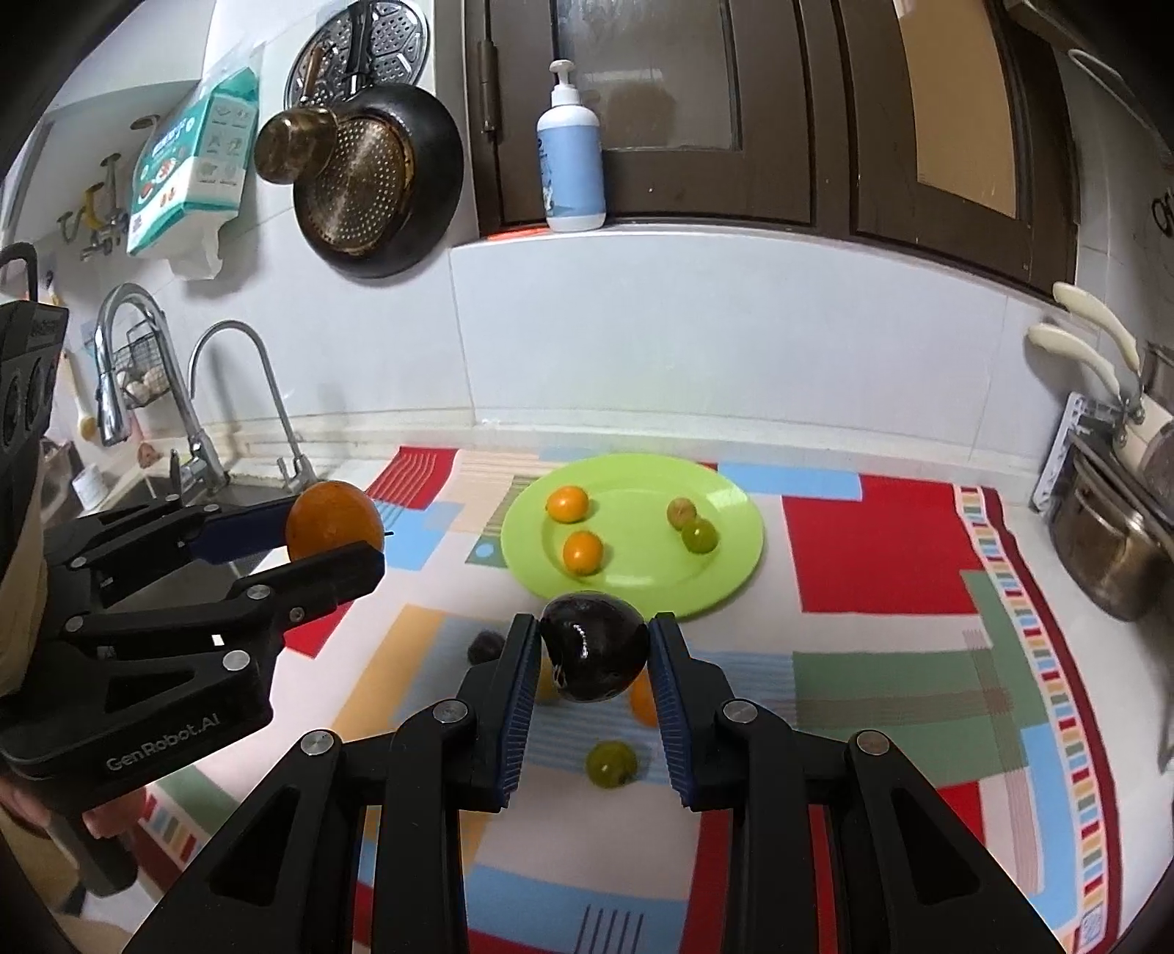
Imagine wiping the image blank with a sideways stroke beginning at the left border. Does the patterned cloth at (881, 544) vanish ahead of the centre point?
No
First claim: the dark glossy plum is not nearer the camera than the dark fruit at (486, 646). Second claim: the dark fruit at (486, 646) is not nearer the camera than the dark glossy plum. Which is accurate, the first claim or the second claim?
The second claim
